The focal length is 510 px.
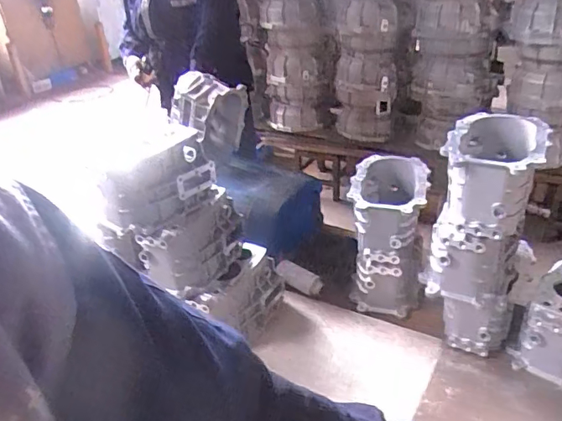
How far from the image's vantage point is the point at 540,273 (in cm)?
113.5

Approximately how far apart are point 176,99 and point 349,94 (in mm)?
1211

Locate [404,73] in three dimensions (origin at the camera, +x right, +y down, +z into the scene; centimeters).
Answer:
(56.3, -62.4, 232.1)

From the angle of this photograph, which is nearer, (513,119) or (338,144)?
(513,119)

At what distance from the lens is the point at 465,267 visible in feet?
3.404

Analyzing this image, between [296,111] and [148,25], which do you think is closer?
[148,25]

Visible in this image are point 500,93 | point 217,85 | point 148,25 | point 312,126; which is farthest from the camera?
point 312,126

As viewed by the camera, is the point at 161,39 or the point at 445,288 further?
the point at 161,39

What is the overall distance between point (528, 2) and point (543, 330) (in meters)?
1.202

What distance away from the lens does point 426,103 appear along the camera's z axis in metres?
2.331

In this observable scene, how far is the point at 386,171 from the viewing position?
4.461 feet

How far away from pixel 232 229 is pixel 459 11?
50.90 inches

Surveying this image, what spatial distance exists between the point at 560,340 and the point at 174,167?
0.864m

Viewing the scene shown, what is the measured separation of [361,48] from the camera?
2.425 m

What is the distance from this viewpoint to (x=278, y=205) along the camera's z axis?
1.409 m

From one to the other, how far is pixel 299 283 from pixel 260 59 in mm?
1535

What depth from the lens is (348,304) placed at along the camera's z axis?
132.7 cm

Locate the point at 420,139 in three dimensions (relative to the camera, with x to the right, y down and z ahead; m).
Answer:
(0.671, -0.340, 2.449)

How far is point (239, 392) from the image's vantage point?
352 mm

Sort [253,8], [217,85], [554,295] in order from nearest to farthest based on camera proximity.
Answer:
[554,295] → [217,85] → [253,8]

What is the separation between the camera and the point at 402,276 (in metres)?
1.224

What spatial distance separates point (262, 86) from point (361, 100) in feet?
2.332

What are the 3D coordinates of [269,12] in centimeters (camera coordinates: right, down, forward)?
(-5.2, -91.2, 234.6)
